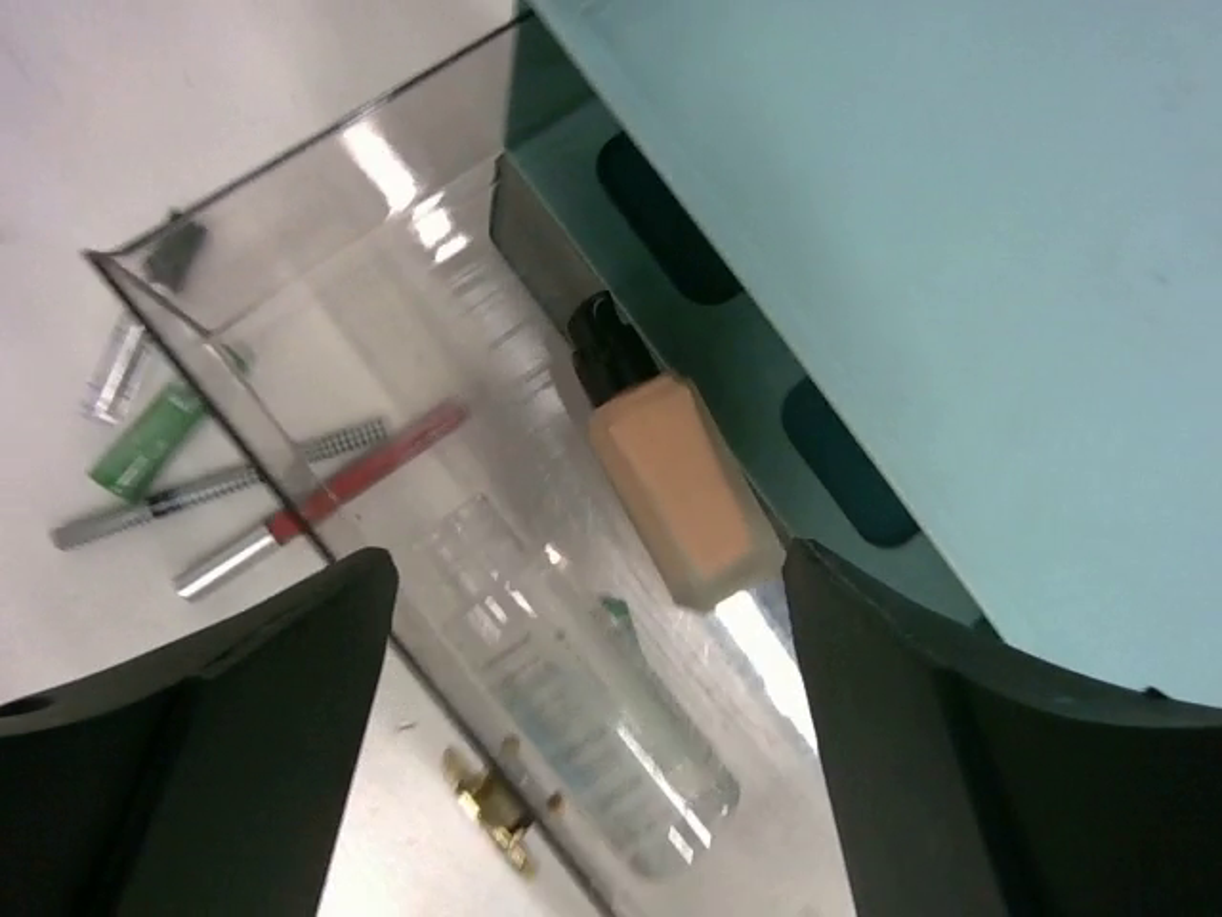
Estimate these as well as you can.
[INFO] breadth of the beige block: 37 millimeters.
[INFO] the beige block vs the red pencil located at <361, 480> farther: The red pencil.
[INFO] length estimate for the beige block: 68 millimeters.
[INFO] the grey pencil located at <191, 491> camera depth: 299 millimeters.
